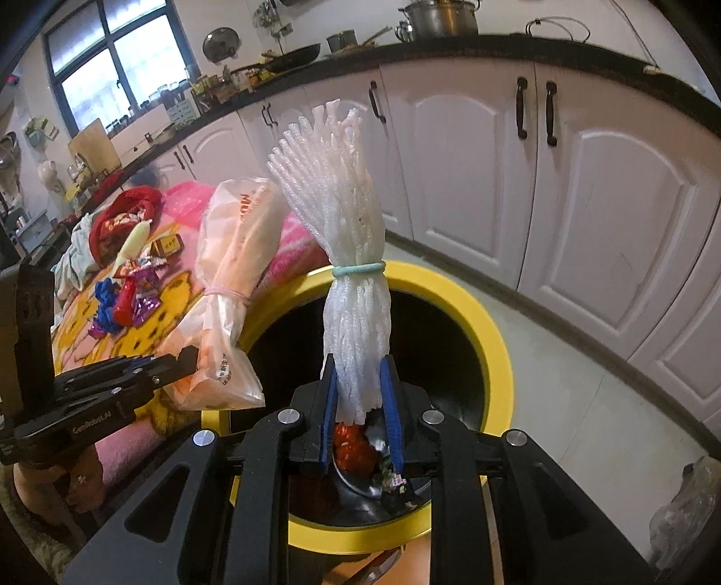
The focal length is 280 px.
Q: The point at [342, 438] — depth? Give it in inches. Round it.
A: Roughly 15 inches from the viewpoint.
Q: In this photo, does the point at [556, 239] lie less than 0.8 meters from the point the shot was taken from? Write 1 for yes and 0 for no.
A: 1
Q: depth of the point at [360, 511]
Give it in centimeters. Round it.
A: 32 centimeters or so.
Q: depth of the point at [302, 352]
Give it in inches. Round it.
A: Looks like 13 inches.
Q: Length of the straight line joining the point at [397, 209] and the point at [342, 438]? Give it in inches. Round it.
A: roughly 29 inches
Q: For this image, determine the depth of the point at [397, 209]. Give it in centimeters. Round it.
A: 90 centimeters from the camera.
